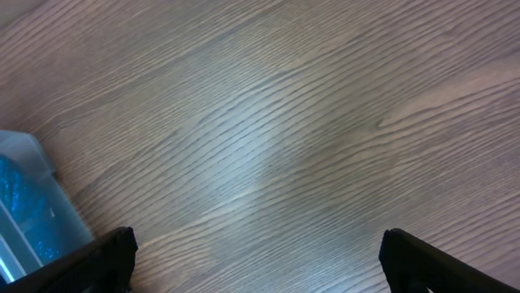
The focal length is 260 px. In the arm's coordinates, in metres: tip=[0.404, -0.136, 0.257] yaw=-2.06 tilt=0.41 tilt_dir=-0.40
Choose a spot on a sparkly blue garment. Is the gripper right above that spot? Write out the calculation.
Sparkly blue garment: pixel (22, 194)
Where the gripper would land: (266, 166)
Error right in the image ~ -0.298 m
Error up in the image ~ -0.033 m
Image right, in the arm's axes = (cos(yaw), sin(yaw)) = (cos(-2.06), sin(-2.06)) = (-0.470, -0.883)
Image up, in the arm's axes = (-sin(yaw), cos(yaw)) = (0.883, -0.470)
Move = error right * image right + error up * image up = -0.298 * (-0.470, -0.883) + (-0.033) * (0.883, -0.470) = (0.111, 0.279) m
New position = tip + move = (0.404, -0.136) + (0.111, 0.279) = (0.515, 0.143) m
Length of the move = sqrt(0.111**2 + 0.279**2) = 0.300 m
Lined up (within 0.02 m)? 0.300 >= 0.02, so no
